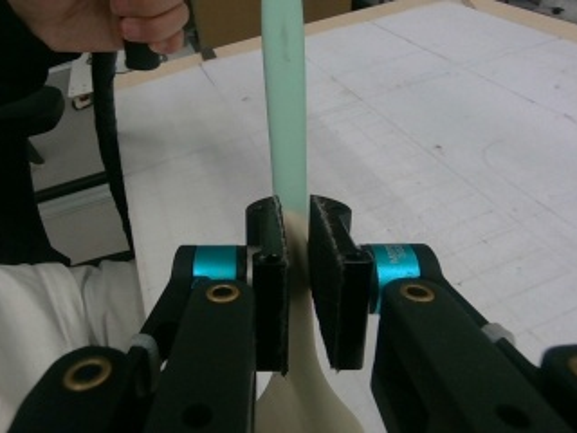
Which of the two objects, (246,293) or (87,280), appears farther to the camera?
(87,280)

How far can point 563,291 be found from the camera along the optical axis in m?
0.234

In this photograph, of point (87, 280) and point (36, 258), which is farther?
point (36, 258)

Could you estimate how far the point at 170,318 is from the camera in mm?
71

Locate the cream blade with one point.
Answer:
(303, 397)

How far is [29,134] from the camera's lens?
1.211 feet

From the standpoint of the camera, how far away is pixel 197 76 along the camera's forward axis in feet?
1.605

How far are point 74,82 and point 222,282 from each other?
2.191 meters

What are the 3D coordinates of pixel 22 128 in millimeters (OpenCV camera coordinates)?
(-260, -86, 360)

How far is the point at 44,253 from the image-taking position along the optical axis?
0.418 meters

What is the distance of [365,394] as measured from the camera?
19.8 centimetres

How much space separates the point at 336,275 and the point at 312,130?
309 mm

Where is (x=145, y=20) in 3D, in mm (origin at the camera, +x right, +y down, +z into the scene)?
(-93, -127, 245)

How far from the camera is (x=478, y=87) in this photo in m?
0.409

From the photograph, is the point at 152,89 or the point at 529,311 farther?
the point at 152,89

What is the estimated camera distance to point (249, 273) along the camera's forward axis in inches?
3.18

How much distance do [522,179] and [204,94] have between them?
1.078ft

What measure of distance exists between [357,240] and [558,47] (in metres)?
0.370
